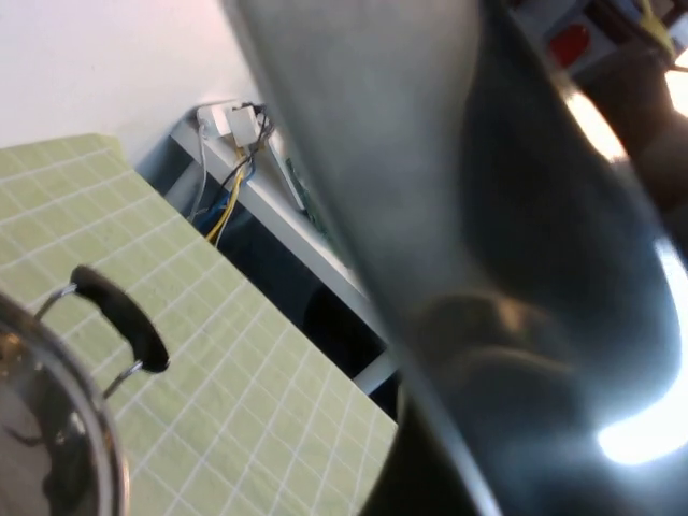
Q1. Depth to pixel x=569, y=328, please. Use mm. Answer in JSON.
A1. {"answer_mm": 82}

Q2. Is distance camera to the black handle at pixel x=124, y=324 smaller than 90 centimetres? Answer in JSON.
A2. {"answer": true}

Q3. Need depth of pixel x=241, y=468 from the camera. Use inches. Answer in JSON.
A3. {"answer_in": 22.6}

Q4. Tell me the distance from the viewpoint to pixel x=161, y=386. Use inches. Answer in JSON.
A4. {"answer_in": 22.7}

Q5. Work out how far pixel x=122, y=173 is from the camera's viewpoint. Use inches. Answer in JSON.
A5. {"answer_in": 30.4}

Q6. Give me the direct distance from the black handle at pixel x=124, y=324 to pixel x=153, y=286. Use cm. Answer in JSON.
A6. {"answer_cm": 30.5}

